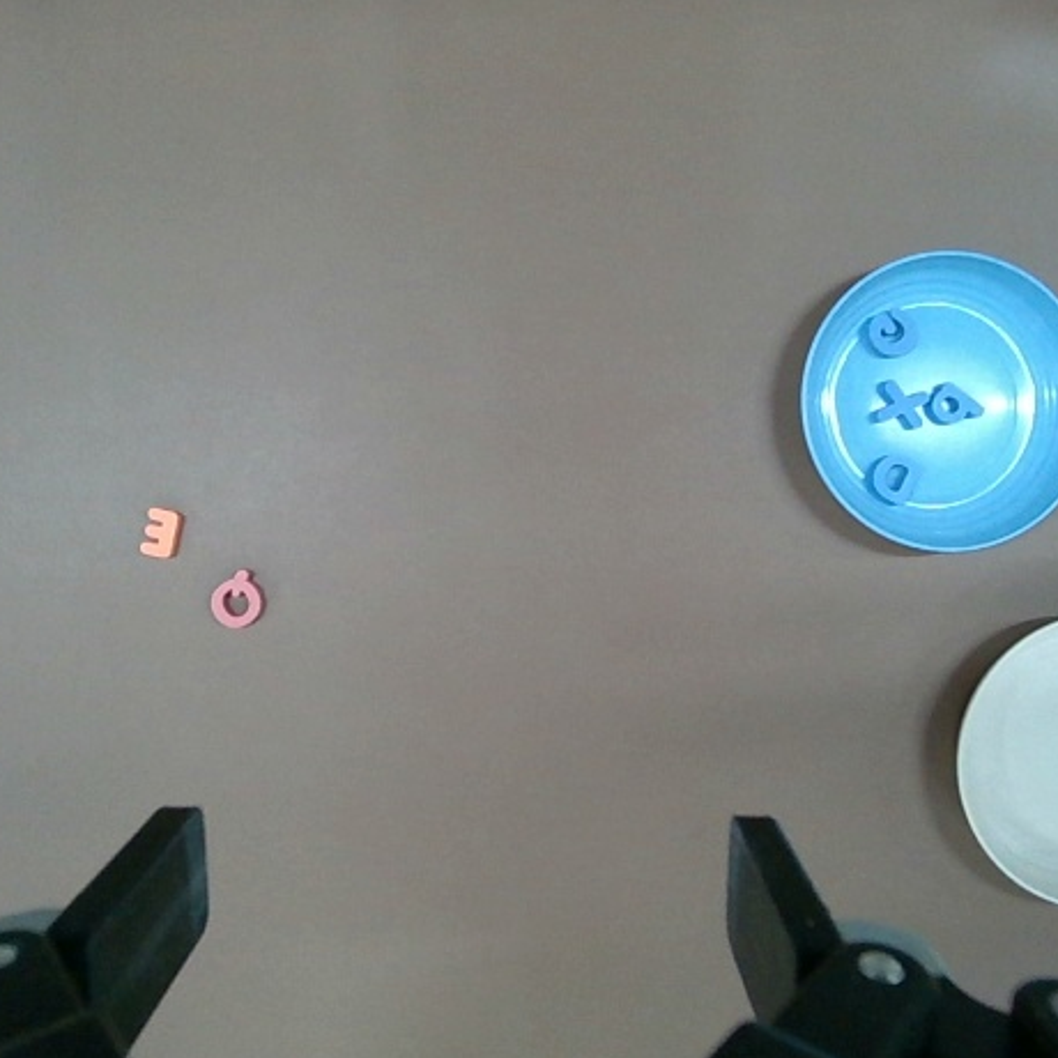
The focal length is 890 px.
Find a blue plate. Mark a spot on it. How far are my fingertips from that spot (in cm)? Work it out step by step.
Where the fingertips would meet: at (468, 857), depth: about 16.4 cm
Blue plate: at (948, 371), depth: about 60.1 cm
Ahead = object depth - fingertip depth = 60.1 - 16.4 = 43.7 cm
Right of the fingertips: about 29.7 cm
Down from the fingertips: about -16.3 cm
Distance = sqrt(ahead^2 + right^2 + down^2) = sqrt(43.7^2 + 29.7^2 + (-16.3)^2) = 55.3 cm
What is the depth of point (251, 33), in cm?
59.9
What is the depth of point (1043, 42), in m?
0.607
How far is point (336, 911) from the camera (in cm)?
60.3
